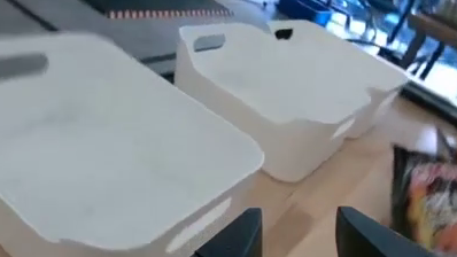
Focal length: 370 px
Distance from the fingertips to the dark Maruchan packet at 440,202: 29.7 centimetres.
